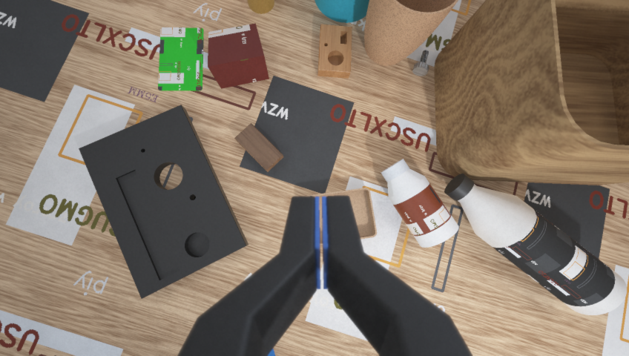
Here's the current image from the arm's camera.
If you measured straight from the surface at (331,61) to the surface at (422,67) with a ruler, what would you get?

Approx. 11.6 cm.

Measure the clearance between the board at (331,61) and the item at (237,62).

Approx. 6.3 cm.

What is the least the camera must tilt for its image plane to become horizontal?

Approx. 8°.

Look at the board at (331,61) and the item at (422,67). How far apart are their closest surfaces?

Approx. 8.3 cm.

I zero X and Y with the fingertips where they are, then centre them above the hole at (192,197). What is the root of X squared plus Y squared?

Approx. 13.1 cm.

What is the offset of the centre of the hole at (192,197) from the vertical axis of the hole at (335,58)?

Approx. 24.3 cm.

